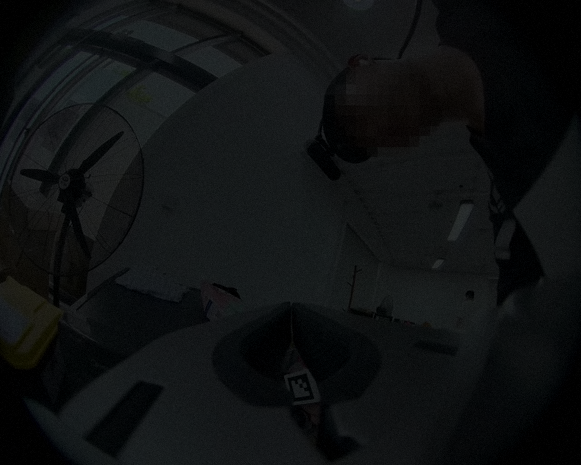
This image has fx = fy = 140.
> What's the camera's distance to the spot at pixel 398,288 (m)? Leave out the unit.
5.25
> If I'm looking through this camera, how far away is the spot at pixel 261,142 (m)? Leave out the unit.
1.28
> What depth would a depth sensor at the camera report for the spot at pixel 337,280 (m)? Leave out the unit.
2.64
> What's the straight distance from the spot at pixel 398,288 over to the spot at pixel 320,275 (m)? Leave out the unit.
6.04
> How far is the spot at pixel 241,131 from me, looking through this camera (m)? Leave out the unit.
1.12
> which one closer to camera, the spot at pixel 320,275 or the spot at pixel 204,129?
spot at pixel 204,129
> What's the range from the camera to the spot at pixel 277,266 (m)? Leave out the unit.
1.46
